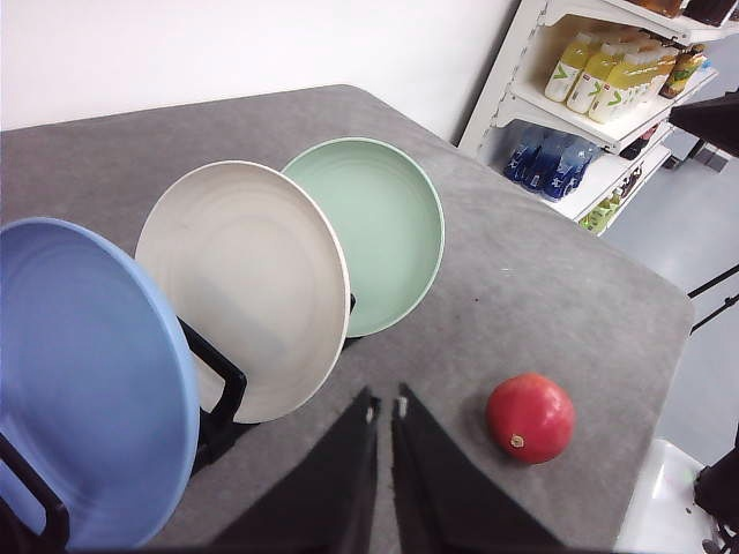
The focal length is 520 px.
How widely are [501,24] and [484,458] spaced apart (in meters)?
1.405

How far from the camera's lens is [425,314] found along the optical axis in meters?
0.631

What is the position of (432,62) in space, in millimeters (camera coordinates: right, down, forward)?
(125, -553, 1365)

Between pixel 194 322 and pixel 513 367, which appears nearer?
pixel 194 322

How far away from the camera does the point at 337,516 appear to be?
7.5 cm

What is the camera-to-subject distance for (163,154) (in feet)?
2.314

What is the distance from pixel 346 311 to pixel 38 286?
0.654 feet

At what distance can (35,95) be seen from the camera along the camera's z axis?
0.642 meters

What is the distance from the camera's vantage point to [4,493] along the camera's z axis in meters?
0.329

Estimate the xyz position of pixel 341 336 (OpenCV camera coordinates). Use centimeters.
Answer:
(-3.1, 4.4, 38.1)

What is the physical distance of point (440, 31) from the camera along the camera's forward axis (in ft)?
4.252

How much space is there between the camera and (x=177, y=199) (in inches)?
17.20

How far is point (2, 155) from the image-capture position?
60.1 centimetres

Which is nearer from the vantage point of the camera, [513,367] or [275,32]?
[513,367]

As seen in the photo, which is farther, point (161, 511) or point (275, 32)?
point (275, 32)

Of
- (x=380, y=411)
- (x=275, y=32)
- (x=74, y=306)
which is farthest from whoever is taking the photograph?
(x=275, y=32)

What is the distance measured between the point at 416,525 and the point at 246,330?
1.233 ft

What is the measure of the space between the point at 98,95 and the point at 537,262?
0.665 m

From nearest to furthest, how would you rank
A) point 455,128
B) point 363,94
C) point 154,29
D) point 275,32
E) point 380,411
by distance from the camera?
point 380,411 < point 154,29 < point 275,32 < point 363,94 < point 455,128

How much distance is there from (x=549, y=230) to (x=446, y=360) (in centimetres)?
42.3

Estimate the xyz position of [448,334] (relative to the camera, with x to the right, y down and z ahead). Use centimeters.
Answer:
(7.6, 6.9, 61.8)

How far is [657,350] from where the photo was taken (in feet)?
2.387

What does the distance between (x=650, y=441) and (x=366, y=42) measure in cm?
91.4
